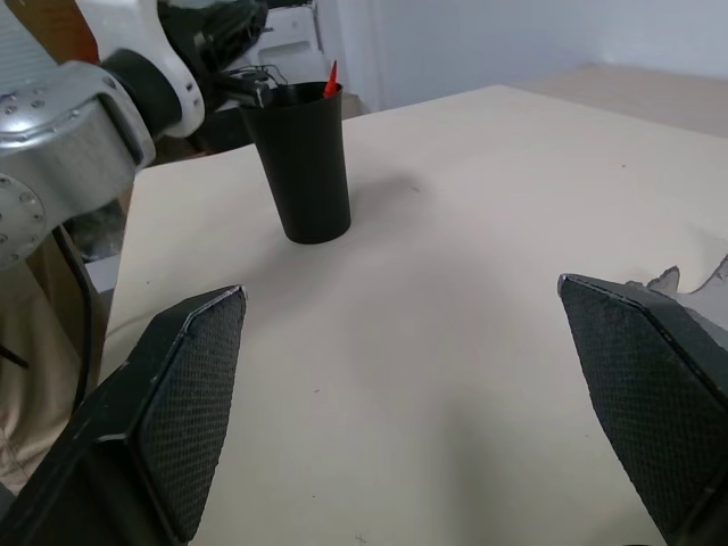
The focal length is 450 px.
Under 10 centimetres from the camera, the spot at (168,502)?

Yep.

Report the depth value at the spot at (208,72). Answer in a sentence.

The estimated depth of the spot at (208,72) from the camera is 28.8 centimetres.

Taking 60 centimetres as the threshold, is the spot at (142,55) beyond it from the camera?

Nope.

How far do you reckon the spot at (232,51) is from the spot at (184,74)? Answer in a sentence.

A string stretched from the spot at (232,51) to the spot at (184,74) would measure 4.9 centimetres.

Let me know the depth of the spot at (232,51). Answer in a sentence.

Seen from the camera, the spot at (232,51) lies at a depth of 29.9 centimetres.

